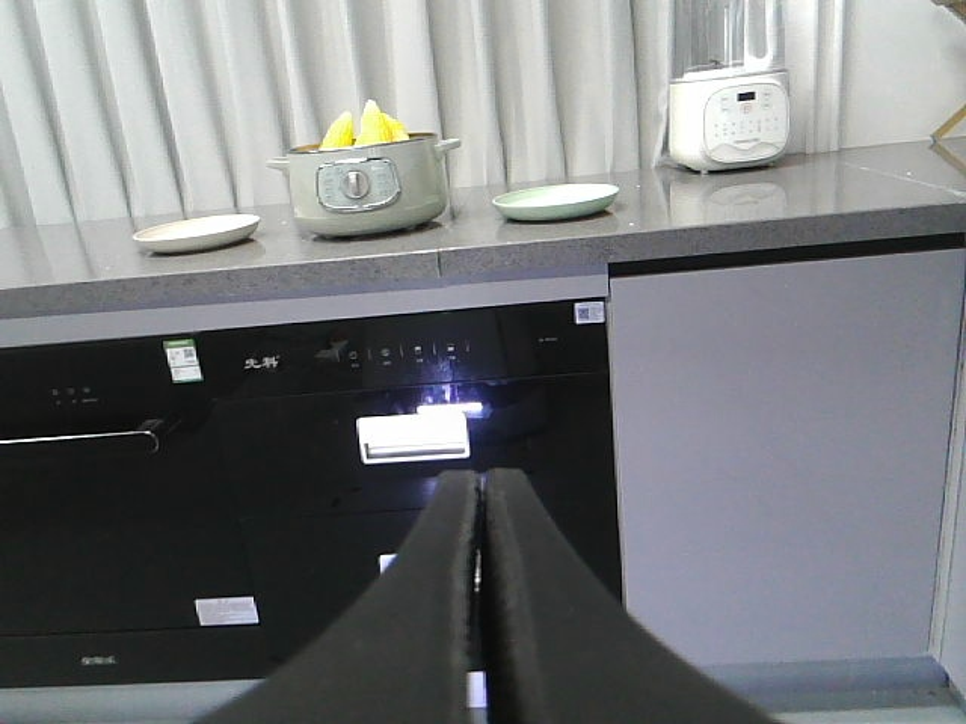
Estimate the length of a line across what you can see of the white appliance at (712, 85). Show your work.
Actual size ≈ 20.1 cm
Endpoints: (670, 85), (787, 85)
Size in pixels = 787 − 670 = 117 px
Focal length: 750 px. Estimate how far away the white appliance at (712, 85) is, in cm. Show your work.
Distance = focal length × actual size ÷ size in pixels = 750 × 20.1 ÷ 117 = 128.8 cm
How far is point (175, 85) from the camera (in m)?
1.571
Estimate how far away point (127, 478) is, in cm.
115.8
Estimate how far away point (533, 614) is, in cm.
7.7
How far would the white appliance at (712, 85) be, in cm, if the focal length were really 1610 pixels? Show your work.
Distance = focal length × actual size ÷ size in pixels = 1610 × 20.1 ÷ 117 = 276.6 cm
